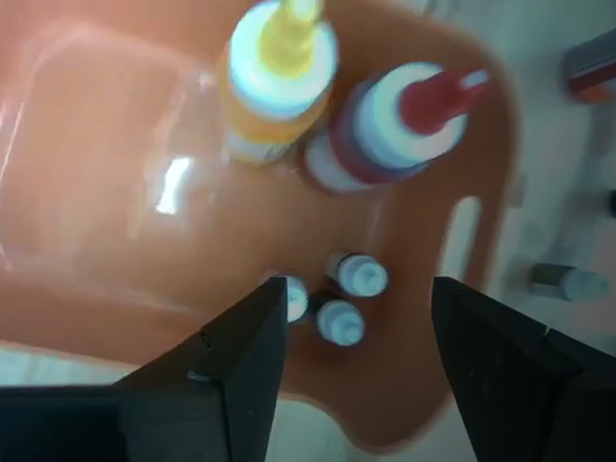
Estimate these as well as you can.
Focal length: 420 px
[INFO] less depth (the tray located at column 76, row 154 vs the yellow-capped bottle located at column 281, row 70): the yellow-capped bottle
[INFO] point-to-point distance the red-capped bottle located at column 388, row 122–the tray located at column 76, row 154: 5.7 inches
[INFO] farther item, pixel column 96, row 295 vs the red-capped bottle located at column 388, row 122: pixel column 96, row 295
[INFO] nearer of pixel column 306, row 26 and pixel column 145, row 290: pixel column 306, row 26
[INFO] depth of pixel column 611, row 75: 8.1 inches
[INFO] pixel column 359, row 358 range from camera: 7.3 inches
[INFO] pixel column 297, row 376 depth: 6.8 inches
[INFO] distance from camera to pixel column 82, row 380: 7.5 inches
